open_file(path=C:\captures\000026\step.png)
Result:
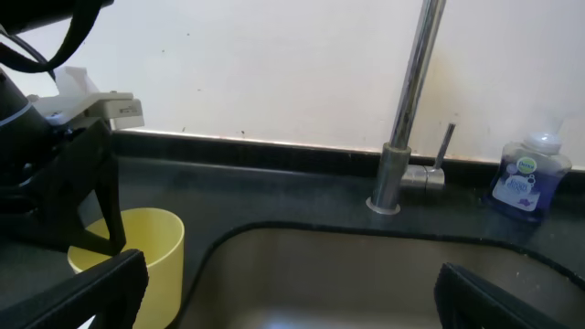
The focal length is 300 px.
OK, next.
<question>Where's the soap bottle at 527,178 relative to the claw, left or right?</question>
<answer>right</answer>
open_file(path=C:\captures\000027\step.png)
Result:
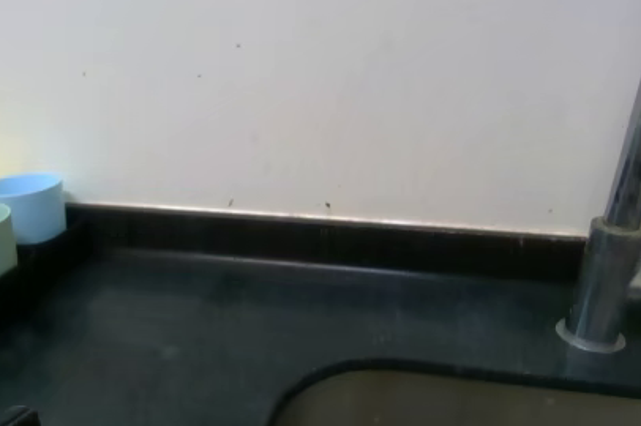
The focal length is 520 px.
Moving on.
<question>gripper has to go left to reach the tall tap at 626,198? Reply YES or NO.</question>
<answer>NO</answer>
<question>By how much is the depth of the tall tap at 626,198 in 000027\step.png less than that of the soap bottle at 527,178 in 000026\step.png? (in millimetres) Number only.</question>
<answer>54</answer>
